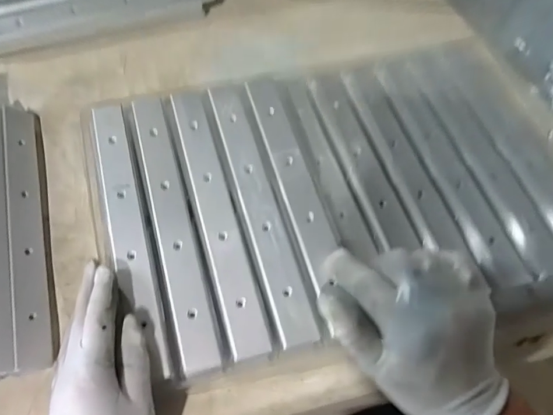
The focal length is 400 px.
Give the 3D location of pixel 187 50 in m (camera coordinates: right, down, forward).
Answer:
(-0.103, -0.177, 0.468)

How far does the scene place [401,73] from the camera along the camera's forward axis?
0.46 metres

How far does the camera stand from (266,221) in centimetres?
34.7

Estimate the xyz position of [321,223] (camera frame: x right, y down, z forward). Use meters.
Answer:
(0.037, 0.015, 0.355)

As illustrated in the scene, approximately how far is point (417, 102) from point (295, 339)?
28.1 centimetres

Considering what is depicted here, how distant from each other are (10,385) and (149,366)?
0.407 ft

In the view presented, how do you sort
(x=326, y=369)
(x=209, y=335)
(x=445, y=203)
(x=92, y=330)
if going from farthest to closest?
(x=445, y=203), (x=326, y=369), (x=209, y=335), (x=92, y=330)

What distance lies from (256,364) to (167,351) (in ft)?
0.25

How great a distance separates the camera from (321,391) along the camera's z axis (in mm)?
328

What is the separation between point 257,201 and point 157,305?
12.5cm

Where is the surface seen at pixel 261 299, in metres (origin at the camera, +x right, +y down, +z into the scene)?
(-0.013, 0.075, 0.317)

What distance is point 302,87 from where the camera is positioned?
431 millimetres

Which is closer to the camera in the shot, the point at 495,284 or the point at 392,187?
the point at 495,284

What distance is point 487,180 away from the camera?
1.349 ft

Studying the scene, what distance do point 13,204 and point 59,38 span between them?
0.21 meters

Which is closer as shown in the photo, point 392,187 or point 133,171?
point 133,171

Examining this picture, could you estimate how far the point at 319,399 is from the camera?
329 mm

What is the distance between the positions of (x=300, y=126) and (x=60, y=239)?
25.3 cm

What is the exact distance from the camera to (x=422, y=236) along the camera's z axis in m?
0.37

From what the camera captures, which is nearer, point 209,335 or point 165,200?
point 209,335

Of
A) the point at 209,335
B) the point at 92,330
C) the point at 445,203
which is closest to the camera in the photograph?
the point at 92,330

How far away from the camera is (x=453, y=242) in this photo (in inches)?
14.84

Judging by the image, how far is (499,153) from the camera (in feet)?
1.40
